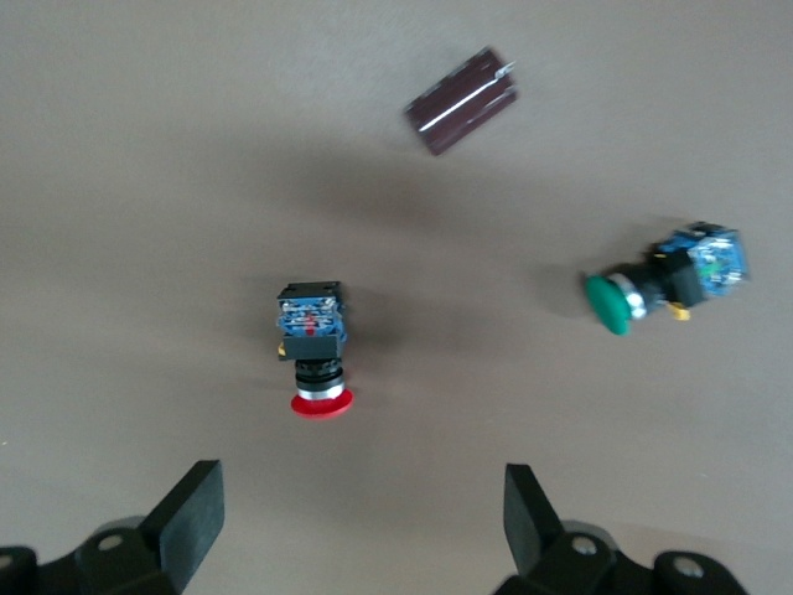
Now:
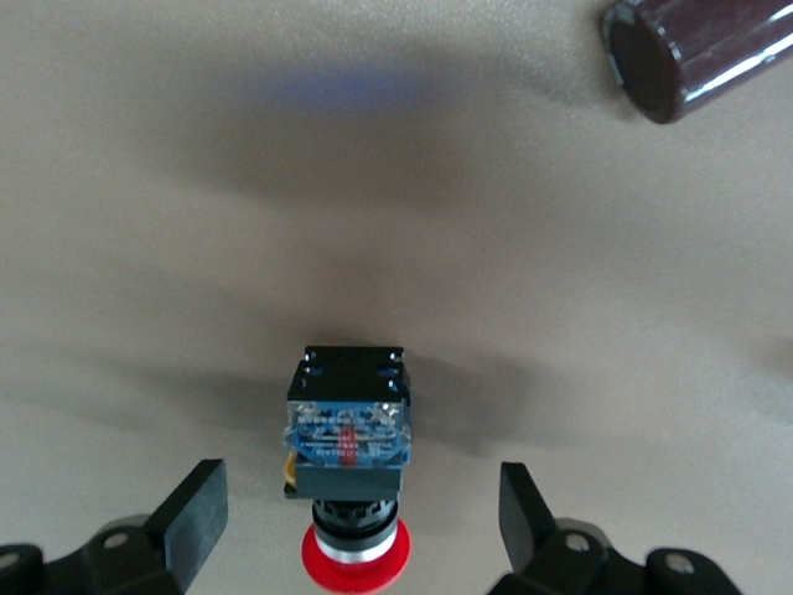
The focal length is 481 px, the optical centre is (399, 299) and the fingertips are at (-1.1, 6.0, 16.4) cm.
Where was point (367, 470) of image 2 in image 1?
[320, 337]
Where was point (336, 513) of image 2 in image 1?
[306, 368]
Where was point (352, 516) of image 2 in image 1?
[314, 369]
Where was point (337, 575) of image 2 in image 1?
[309, 409]
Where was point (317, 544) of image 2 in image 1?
[298, 393]
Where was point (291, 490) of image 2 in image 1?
[283, 357]
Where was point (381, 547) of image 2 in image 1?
[333, 391]
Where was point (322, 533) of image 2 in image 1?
[300, 383]
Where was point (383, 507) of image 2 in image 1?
[332, 366]
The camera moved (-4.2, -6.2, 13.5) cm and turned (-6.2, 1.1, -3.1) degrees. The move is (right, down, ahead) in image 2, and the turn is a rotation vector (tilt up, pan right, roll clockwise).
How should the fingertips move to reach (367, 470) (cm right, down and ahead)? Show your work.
Same point in image 1: (320, 337)
Lens distortion: small
Corrected for the turn = (320, 337) rotated by (6.2, -1.1, 3.1) degrees = (310, 280)
Disparity in y = 280 − 470 = -190 px
Pixels from centre = 280 − 299 = -19 px
Depth = (focal length × move down − pixels from centre × move ahead) / disparity = (481 × (-6.2) − (-19) × 13.5) / (-190) = (-2982.2 − (-256.5)) / (-190) = -2725.7 / (-190) = 14.3 cm
Right of the camera = (x − centre x) × depth / focal length = (367 − 399) × 14.3 / 481 = -1.0 cm
Down from the camera = (y − centre y) × depth / focal length = (470 − 299) × 14.3 / 481 = 5.1 cm
Offset = (right, down, depth) − fingertips = (-1.0, 5.1, 14.3) − (-1.1, 6.0, 16.4) = (0.1, -0.9, -2.1) cm
If I closed now, would that point be between the fingertips? maybe
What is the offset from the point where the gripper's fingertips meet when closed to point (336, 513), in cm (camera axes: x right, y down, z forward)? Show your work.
Same point in image 1: (306, 368)
Lens distortion: small
Corrected for the turn = (306, 368) rotated by (6.2, -1.1, 3.1) degrees = (295, 310)
Disparity in y = 310 − 513 = -203 px
Pixels from centre = 310 − 299 = 11 px
Depth = (focal length × move down − pixels from centre × move ahead) / disparity = (481 × (-6.2) − 11 × 13.5) / (-203) = (-2982.2 − 148.5) / (-203) = -3130.7 / (-203) = 15.4 cm
Right of the camera = (x − centre x) × depth / focal length = (336 − 399) × 15.4 / 481 = -2.0 cm
Down from the camera = (y − centre y) × depth / focal length = (513 − 299) × 15.4 / 481 = 6.9 cm
Offset = (right, down, depth) − fingertips = (-2.0, 6.9, 15.4) − (-1.1, 6.0, 16.4) = (-0.9, 0.9, -1.0) cm
If I closed now, would that point be between the fingertips? yes
